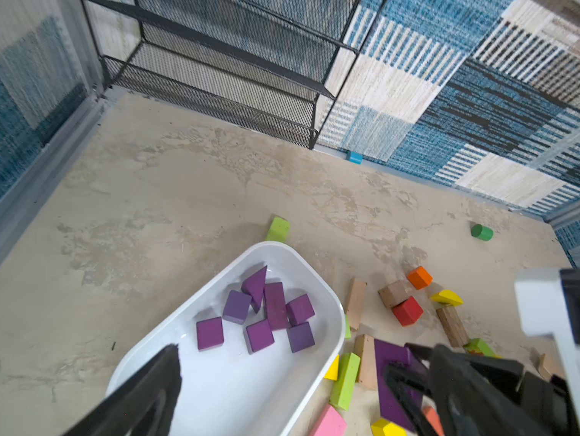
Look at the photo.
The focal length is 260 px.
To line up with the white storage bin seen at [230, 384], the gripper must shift left.
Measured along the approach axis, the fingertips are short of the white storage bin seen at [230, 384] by 4.8 in.
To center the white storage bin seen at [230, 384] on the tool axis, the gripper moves 3.5 in to the left and 8.8 in down.
